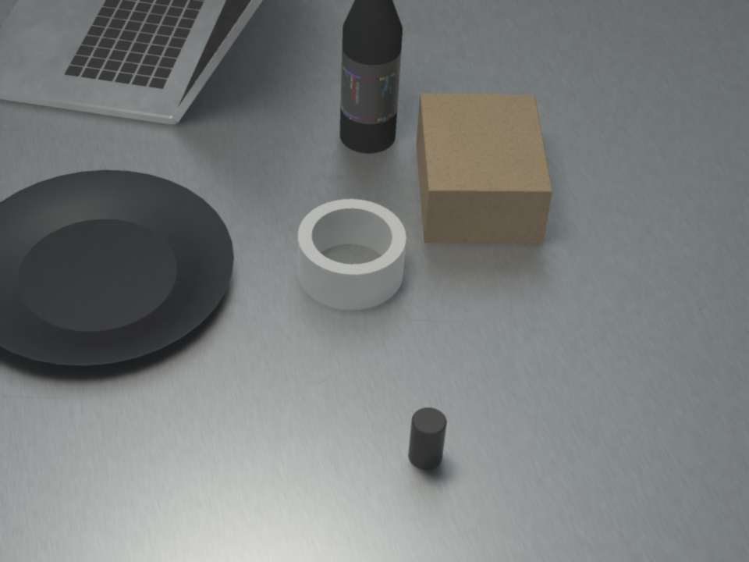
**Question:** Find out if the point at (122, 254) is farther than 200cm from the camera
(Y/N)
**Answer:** N

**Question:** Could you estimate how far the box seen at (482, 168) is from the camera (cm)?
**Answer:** 131cm

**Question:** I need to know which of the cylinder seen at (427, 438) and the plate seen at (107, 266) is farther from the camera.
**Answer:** the plate

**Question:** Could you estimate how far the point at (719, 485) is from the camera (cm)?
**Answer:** 115cm

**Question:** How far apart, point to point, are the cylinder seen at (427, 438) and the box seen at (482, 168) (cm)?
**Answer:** 32cm

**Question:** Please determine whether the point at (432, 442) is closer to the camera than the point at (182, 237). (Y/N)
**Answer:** Y

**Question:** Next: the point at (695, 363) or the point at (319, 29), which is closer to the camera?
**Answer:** the point at (695, 363)

